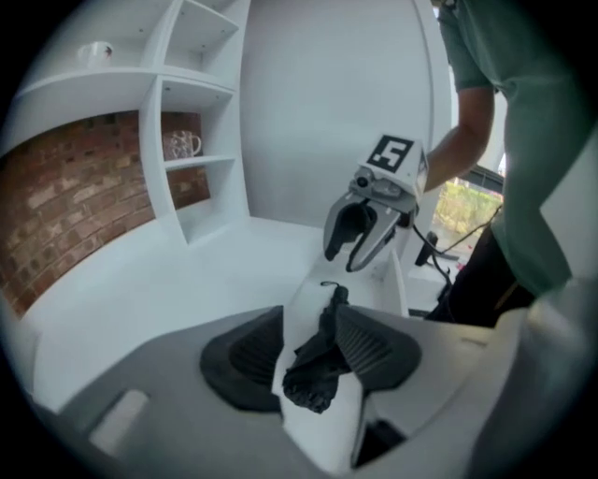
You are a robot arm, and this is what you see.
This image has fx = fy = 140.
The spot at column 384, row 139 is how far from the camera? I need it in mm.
About 160mm

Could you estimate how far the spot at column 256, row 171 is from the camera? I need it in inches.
About 31.5in

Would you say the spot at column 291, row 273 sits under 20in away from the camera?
Yes

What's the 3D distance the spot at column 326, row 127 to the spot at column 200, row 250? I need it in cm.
About 72.2cm

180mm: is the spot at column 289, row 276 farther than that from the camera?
Yes

